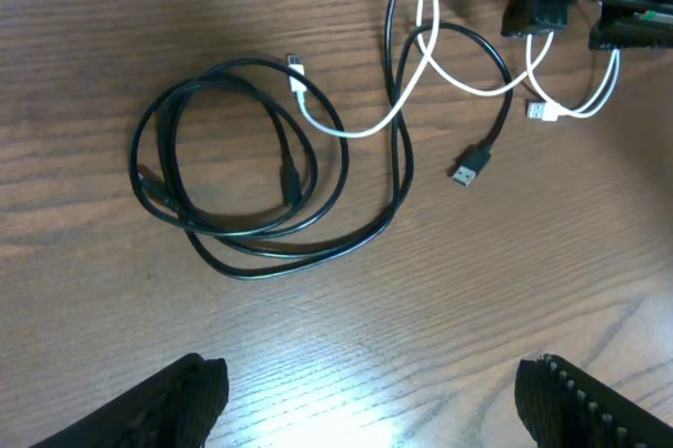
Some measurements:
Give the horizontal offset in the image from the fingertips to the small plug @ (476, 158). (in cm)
7.4 centimeters to the right
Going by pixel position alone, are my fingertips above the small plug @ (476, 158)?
no
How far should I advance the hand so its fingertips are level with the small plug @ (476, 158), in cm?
about 22.7 centimeters
